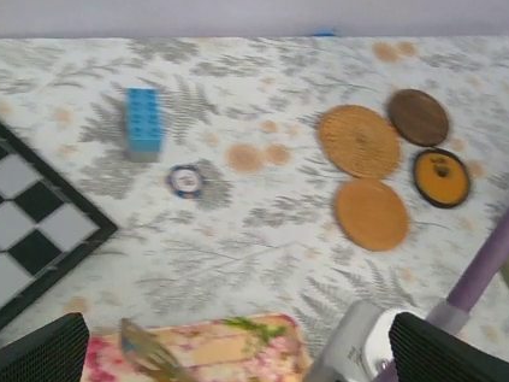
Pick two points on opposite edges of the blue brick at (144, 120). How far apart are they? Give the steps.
Actual size ≈ 7.4 cm
Edge pixels: (144, 88), (144, 162)
Size in the image = 162 − 88 = 74 px
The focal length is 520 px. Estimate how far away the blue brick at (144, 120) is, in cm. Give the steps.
Distance from the camera = focal length × actual size / size in the image = 520 × 7.4 / 74 = 52.0 cm
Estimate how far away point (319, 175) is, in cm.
58.0
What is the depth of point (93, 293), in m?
0.457
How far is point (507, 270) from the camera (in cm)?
57.8
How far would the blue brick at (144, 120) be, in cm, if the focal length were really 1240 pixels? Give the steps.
Distance from the camera = focal length × actual size / size in the image = 1240 × 7.4 / 74 = 124.0 cm
